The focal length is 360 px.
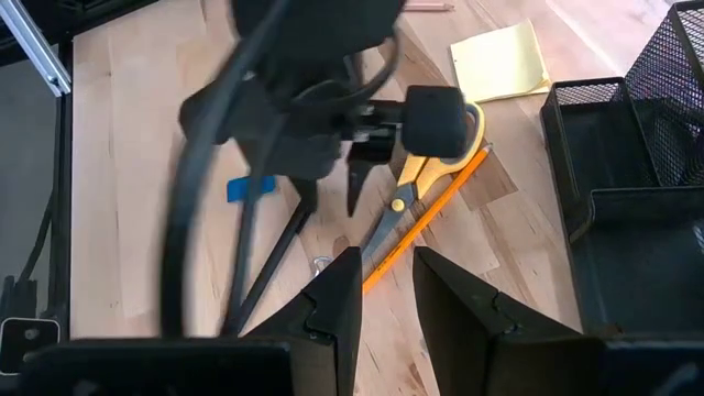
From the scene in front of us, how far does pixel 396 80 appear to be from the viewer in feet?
1.166

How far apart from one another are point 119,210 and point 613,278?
0.429 m

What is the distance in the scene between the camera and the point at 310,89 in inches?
7.16

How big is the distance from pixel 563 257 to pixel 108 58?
0.557 meters

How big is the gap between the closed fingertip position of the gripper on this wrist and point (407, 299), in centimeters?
17.1

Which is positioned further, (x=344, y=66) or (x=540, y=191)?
(x=540, y=191)

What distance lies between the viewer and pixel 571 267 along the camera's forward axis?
0.257 metres

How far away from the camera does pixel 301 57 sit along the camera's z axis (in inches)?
6.72

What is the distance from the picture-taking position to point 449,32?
14.56 inches

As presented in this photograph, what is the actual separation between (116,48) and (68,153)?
0.158 meters

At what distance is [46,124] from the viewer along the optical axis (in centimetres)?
42.1

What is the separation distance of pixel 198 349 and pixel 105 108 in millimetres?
489

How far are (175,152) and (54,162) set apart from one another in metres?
0.152

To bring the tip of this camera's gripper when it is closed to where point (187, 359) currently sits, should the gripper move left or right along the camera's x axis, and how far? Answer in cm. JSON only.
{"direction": "left", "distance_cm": 2.7}

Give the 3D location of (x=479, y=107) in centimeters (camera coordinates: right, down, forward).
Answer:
(11.0, -8.4, 32.6)

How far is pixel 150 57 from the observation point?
1.438 feet

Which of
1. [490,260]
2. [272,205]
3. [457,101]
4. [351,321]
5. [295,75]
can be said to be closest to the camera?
[351,321]

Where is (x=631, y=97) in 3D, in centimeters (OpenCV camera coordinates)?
(20.4, -7.5, 26.3)

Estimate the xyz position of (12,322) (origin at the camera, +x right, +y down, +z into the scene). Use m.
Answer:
(-0.261, 0.094, 0.267)

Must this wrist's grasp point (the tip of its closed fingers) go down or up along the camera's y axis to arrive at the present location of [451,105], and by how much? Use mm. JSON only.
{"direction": "up", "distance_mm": 75}

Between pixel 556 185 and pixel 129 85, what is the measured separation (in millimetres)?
473

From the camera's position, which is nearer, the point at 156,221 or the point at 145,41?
the point at 156,221

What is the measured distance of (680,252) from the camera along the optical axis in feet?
0.812

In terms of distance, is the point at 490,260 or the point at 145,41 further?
the point at 145,41

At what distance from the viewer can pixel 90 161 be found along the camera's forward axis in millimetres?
383

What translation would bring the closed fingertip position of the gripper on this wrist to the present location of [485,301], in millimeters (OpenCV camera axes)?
(14, 2, -40)

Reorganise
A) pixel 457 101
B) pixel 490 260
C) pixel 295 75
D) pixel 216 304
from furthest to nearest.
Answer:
pixel 216 304 → pixel 490 260 → pixel 457 101 → pixel 295 75
